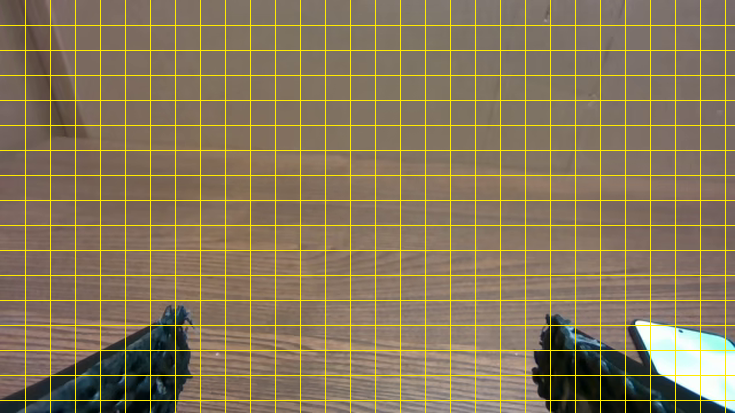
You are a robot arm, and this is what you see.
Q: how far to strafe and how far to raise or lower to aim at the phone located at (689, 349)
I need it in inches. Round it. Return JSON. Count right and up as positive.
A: {"right_in": 10, "up_in": -6}
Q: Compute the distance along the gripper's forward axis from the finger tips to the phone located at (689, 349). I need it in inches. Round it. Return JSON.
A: {"value_in": 6}
